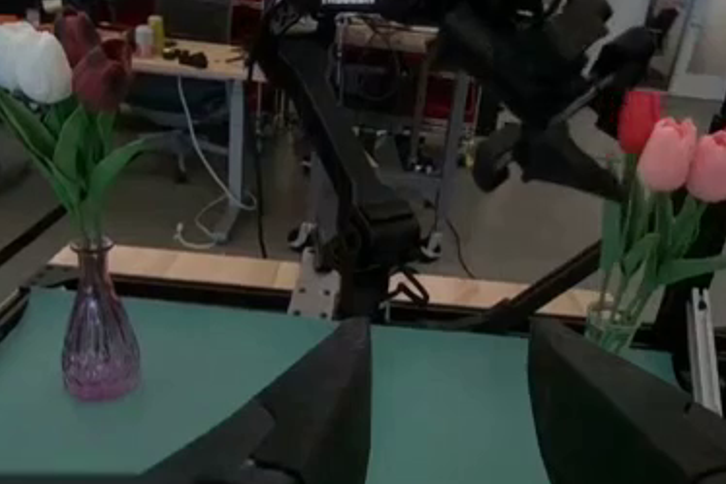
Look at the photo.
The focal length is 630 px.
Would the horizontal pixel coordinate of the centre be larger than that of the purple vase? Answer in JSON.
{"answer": "yes"}
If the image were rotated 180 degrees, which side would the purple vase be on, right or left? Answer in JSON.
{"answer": "right"}
